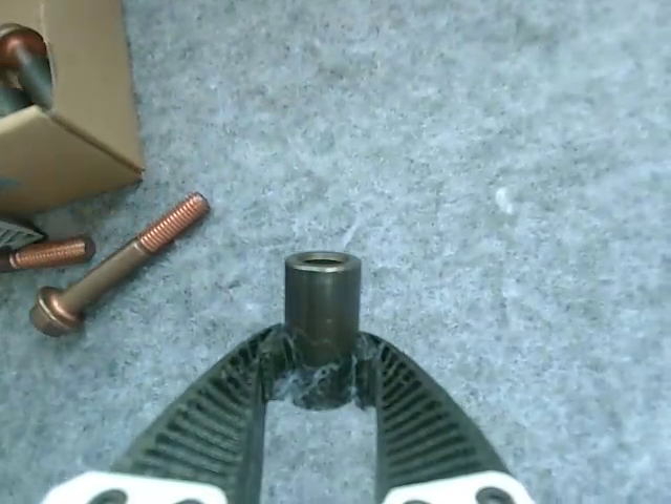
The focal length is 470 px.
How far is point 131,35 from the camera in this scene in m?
0.207

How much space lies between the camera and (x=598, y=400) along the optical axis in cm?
14.3

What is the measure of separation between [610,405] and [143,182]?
0.604 feet

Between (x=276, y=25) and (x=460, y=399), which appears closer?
(x=460, y=399)

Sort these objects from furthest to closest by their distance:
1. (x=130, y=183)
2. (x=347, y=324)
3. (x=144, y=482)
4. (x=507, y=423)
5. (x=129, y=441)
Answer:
(x=130, y=183)
(x=129, y=441)
(x=507, y=423)
(x=347, y=324)
(x=144, y=482)

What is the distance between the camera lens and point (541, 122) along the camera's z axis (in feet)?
0.535

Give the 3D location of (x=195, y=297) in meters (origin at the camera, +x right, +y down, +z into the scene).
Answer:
(-0.057, 0.017, 0.176)

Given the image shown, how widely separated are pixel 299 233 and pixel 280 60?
72mm

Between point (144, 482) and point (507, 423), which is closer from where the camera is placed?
point (144, 482)

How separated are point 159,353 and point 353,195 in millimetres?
92

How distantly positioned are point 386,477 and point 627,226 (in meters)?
0.118

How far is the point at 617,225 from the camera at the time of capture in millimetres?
152

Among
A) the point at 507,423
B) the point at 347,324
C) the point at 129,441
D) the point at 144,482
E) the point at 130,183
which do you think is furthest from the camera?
the point at 130,183

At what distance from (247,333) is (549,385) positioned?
0.333 feet

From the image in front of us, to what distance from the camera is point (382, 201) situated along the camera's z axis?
169 millimetres

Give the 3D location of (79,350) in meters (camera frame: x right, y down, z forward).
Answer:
(-0.103, 0.037, 0.182)

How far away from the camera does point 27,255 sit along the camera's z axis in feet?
0.607

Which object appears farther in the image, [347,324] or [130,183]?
[130,183]

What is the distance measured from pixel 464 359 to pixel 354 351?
55 mm

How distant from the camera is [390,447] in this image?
0.087 m

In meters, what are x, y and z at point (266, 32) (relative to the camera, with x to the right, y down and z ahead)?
(-0.033, -0.090, 0.193)

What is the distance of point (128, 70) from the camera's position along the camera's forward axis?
7.87 inches

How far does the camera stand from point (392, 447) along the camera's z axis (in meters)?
0.087
